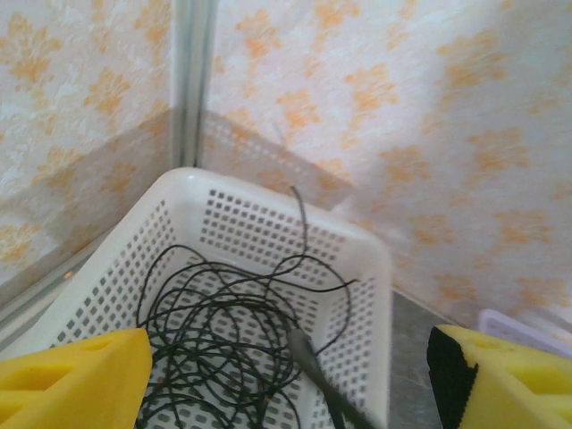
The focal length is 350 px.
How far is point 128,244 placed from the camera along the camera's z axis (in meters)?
0.330

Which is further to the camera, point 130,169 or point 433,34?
point 130,169

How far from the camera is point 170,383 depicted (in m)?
0.320

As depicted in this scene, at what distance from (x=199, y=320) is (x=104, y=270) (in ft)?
0.400

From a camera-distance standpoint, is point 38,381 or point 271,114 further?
point 271,114

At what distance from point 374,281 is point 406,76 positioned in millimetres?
209

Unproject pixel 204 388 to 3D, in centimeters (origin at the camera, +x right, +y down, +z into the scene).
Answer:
(-7.5, 16.7, 33.6)

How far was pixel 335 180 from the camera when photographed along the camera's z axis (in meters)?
0.462

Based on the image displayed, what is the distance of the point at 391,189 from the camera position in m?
0.430

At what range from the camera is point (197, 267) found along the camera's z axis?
42.1cm

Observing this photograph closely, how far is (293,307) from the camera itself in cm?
41.7

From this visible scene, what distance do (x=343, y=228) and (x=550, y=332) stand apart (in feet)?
0.972

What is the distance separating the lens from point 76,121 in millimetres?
356

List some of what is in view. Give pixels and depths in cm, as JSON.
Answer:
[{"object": "black coil", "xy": [214, 331], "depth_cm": 37.7}, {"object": "white basket", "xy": [268, 200], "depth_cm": 39.4}]

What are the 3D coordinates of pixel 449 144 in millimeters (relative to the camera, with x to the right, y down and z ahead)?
(176, -74, 367)

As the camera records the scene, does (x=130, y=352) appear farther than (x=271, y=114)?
No

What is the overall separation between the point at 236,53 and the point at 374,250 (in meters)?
0.287

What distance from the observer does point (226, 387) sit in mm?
331
